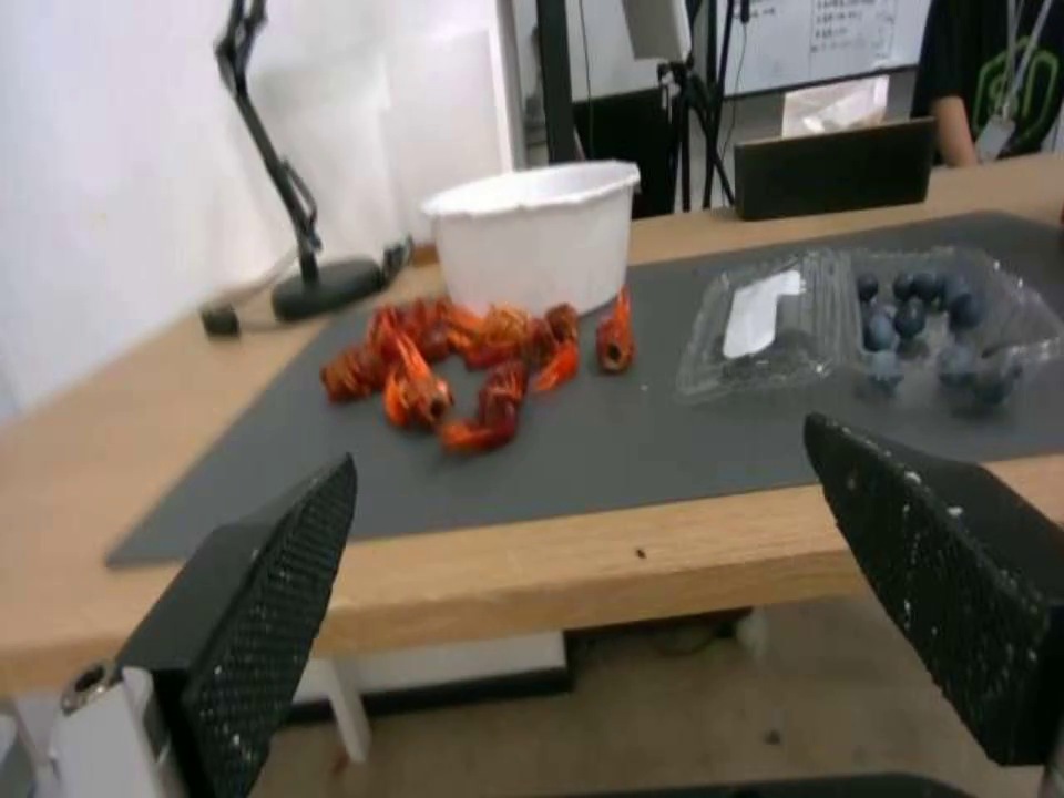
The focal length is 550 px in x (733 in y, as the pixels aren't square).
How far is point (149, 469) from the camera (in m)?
0.41
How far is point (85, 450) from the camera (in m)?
0.46
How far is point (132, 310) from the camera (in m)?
0.91
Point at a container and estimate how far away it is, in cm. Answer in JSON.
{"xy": [533, 239], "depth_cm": 47.8}
